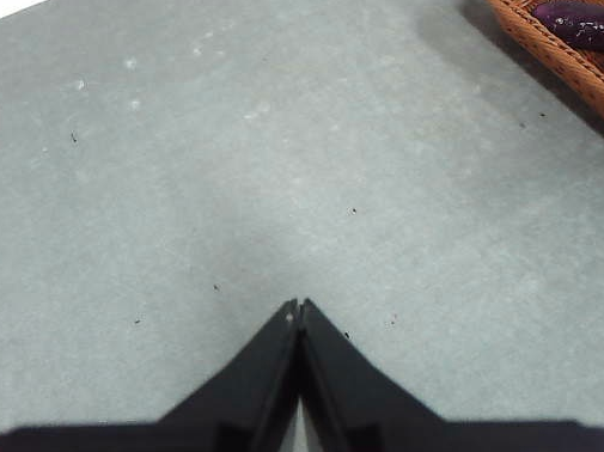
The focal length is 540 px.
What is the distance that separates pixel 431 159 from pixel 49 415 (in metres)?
0.400

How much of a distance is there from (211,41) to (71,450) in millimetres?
656

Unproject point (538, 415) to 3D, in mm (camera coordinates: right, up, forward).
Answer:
(169, -136, 397)

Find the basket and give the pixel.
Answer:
(525, 8)

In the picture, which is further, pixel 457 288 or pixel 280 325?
pixel 457 288

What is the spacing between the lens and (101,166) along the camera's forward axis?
0.573 metres

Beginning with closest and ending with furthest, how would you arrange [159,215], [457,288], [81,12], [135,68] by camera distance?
[457,288]
[159,215]
[135,68]
[81,12]

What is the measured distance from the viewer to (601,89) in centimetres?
48.1

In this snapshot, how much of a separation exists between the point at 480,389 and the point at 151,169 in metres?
0.373

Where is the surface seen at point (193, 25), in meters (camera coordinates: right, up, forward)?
(-0.137, 0.252, 0.675)

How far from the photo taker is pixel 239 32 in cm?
65.7

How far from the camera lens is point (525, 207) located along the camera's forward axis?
0.485 m

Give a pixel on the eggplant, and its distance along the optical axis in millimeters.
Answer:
[595,26], 533 millimeters

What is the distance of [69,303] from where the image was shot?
492 mm

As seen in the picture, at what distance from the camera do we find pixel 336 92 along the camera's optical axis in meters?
0.585

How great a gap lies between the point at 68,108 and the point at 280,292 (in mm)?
353

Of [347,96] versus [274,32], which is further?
[274,32]

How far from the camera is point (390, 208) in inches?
19.76

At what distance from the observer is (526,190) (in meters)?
0.493
